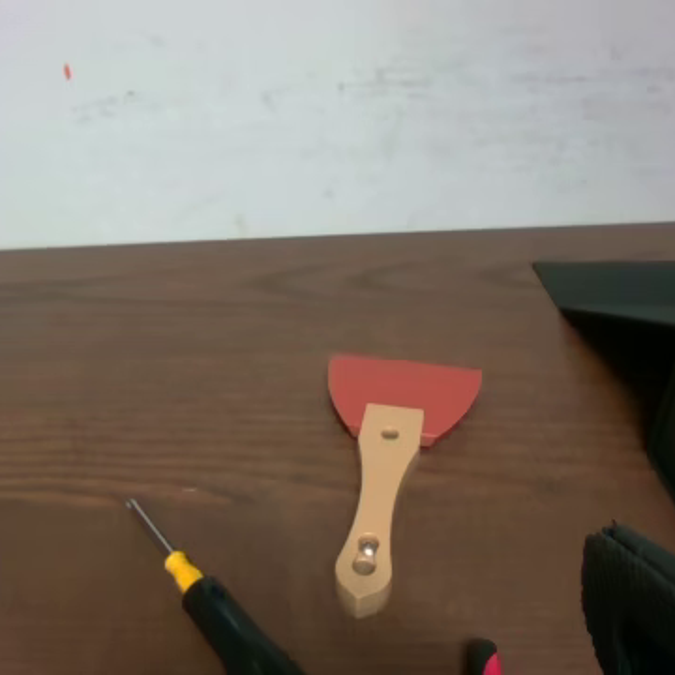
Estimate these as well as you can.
How far left/right, up/down and in/out from the fingertips is the screwdriver @ <235, 644>?
2.2 centimetres to the left; 14.2 centimetres down; 9.2 centimetres forward
State the lateral offset of the orange-bladed scraper @ <402, 400> with respect to the gripper tips.
6.6 centimetres to the right
